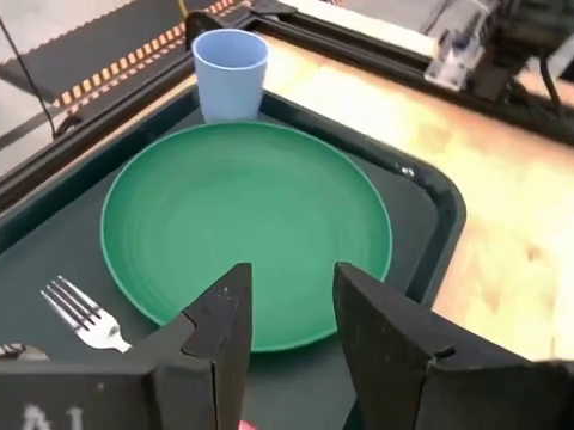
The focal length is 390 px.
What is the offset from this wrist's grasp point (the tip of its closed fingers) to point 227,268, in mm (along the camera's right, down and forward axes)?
(-56, 28, 235)

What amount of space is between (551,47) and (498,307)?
1.099ft

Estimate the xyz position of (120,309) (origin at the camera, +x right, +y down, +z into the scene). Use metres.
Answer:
(-0.138, 0.078, 0.308)

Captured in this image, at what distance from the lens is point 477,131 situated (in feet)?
1.764

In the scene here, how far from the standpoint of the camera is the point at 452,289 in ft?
1.216

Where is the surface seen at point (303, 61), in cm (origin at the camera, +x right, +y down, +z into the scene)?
(2.3, -23.5, 59.6)

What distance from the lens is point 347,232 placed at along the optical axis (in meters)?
0.381

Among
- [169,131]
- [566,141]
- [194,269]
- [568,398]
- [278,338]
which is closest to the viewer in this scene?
[568,398]

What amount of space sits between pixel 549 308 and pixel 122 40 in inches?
93.05

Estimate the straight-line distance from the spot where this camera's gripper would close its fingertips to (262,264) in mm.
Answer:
245

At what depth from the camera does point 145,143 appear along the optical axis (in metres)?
0.431

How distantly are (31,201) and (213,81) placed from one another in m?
0.209

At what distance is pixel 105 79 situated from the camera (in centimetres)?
185.4

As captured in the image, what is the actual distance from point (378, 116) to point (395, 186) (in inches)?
5.16

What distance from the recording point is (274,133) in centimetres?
42.4

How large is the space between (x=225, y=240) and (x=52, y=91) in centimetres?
184.0

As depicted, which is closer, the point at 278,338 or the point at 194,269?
the point at 278,338

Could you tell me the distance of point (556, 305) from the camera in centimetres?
37.7

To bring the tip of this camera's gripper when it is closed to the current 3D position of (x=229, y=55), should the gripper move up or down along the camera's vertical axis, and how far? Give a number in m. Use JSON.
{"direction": "up", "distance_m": 0.194}

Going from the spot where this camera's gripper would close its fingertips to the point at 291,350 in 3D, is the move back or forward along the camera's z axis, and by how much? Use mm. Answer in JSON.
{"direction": "forward", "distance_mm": 200}

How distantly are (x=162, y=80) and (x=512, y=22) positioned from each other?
431 mm

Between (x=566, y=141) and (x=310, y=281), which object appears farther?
(x=566, y=141)

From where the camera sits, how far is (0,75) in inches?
75.17

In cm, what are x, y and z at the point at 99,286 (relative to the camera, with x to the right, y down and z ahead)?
(-16.0, 6.1, 31.9)

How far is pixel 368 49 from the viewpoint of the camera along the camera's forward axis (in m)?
0.620

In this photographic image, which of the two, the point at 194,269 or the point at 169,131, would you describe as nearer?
the point at 194,269

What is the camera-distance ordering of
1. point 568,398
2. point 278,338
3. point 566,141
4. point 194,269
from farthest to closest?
point 566,141 > point 194,269 > point 278,338 > point 568,398
